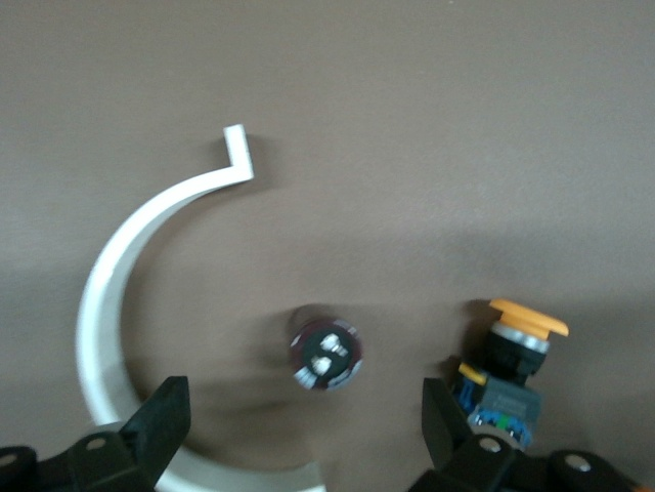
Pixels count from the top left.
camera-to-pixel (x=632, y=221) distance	9.0 inches
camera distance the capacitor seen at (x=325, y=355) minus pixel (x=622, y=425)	-2.7 inches
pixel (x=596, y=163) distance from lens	8.9 inches
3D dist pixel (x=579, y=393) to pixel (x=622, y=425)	1.3 inches
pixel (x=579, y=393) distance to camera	8.8 inches
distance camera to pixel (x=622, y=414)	9.0 inches
